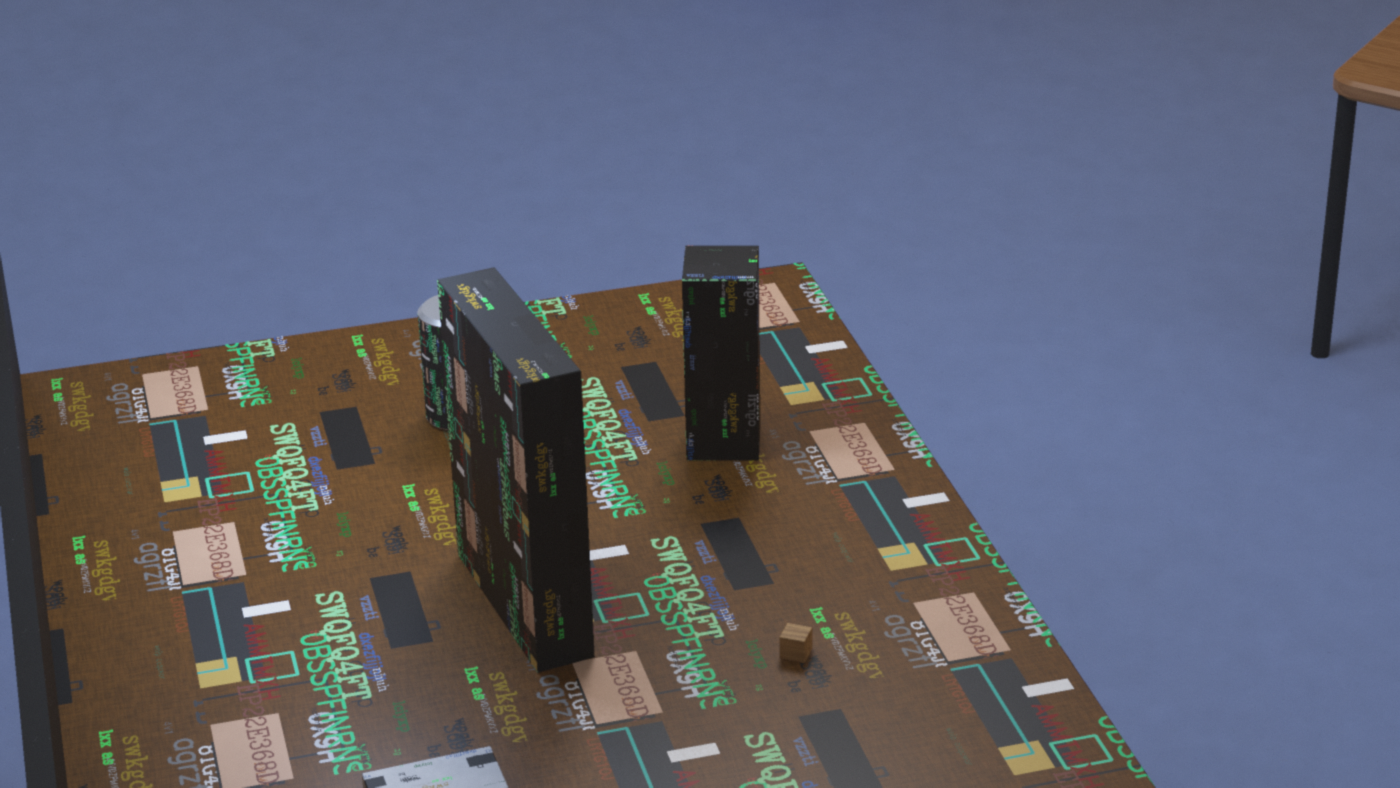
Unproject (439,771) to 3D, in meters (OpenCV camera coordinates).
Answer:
(-0.204, 0.296, 2.139)

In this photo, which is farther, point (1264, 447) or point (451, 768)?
point (1264, 447)

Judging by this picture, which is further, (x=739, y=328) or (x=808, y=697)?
(x=739, y=328)

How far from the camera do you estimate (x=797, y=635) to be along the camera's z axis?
2.30 meters

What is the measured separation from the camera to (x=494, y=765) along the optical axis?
2.14 m

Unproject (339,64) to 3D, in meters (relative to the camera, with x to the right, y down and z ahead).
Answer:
(-0.689, -0.630, 5.219)

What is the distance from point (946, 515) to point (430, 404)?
51.5 centimetres

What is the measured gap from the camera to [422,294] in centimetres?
439.7

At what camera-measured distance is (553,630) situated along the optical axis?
89.77 inches

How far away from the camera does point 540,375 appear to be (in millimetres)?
2166

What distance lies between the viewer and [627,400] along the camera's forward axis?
2.69 m

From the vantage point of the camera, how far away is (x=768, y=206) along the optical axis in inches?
183.12

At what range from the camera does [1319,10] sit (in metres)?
5.36

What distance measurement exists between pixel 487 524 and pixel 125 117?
113.91 inches

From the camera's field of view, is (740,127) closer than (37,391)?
No

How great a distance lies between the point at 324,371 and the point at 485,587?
1.478 feet

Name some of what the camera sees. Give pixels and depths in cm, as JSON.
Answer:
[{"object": "box", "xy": [721, 352], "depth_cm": 252.6}]

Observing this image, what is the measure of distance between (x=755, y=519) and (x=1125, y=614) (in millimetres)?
1212
